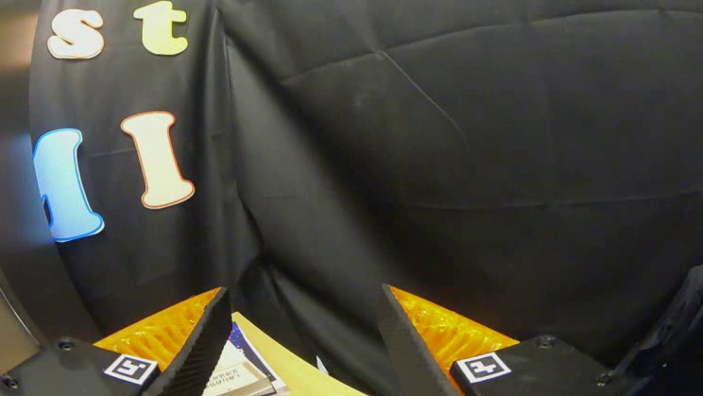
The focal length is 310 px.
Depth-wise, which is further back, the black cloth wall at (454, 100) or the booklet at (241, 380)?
The black cloth wall.
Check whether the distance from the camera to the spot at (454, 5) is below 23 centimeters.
No.
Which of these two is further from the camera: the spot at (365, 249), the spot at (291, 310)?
The spot at (291, 310).
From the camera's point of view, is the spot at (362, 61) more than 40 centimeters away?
Yes.
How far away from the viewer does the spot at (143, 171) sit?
67.8 centimeters.
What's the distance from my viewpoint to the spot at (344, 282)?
79.4 centimeters.
